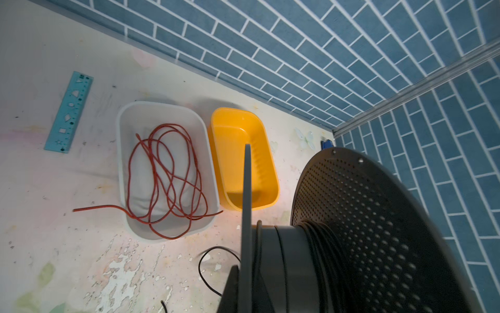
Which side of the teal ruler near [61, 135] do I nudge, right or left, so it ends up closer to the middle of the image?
left
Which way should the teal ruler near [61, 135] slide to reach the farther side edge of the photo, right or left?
right
